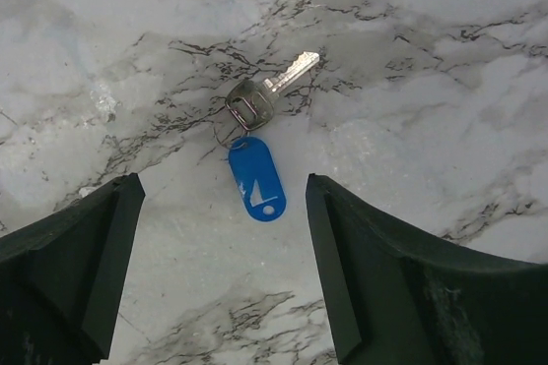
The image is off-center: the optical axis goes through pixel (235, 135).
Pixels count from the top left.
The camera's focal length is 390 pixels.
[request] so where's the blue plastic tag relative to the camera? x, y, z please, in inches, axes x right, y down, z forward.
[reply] (0.3, 0.5, 8.0)
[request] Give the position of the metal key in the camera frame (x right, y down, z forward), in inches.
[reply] (0.3, -0.7, 7.9)
